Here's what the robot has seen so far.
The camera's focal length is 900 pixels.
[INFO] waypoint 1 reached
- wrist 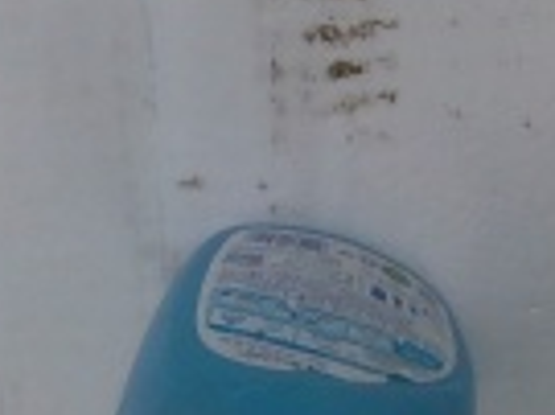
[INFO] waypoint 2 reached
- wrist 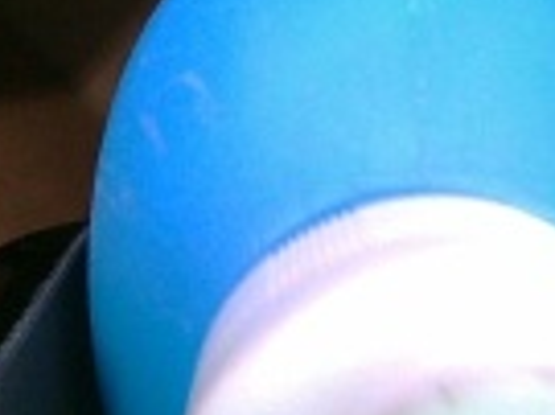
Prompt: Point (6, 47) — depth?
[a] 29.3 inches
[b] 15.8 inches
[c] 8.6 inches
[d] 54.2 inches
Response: [c]

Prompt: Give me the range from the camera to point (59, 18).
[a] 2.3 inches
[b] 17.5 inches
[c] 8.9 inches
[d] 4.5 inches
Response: [c]

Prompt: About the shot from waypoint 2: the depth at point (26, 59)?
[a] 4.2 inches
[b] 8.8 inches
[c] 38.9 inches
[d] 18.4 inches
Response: [b]

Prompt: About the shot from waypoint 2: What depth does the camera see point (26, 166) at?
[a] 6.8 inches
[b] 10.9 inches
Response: [a]

